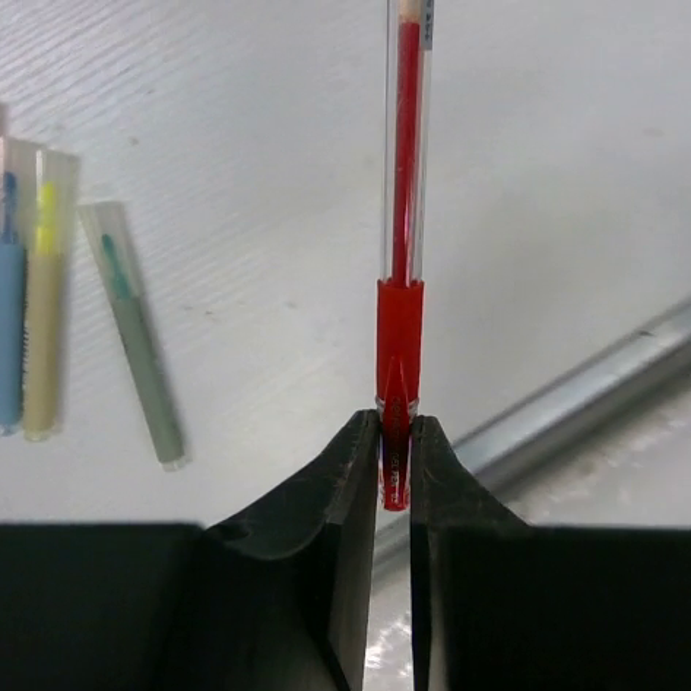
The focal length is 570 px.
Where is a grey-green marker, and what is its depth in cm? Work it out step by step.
Pixel: (104, 218)
Endpoints: (99, 203), (183, 465)
Apparent span = sqrt((183 - 99)^2 + (465 - 203)^2) = 275 px
Actual span: about 11.8 cm
Depth = focal length * actual span / apparent span = 570 * 11.8 / 275 = 24.5 cm
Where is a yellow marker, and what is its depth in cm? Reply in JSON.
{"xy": [59, 168], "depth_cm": 21.3}
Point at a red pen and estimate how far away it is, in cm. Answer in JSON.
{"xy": [406, 380], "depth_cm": 13.5}
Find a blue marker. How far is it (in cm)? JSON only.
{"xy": [16, 154], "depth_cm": 20.8}
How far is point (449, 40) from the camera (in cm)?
23.8
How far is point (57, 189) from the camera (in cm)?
21.5
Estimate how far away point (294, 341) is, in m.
0.260
